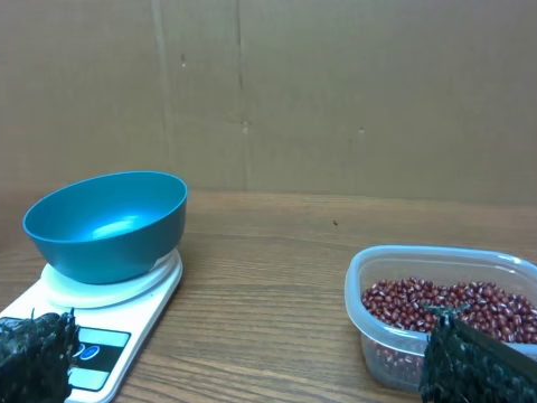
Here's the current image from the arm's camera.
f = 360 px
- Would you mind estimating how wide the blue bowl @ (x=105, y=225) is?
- 13.8 centimeters
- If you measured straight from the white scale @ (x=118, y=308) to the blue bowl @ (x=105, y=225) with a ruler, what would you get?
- 13.6 centimeters
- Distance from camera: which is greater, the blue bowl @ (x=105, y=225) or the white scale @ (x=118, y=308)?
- The blue bowl
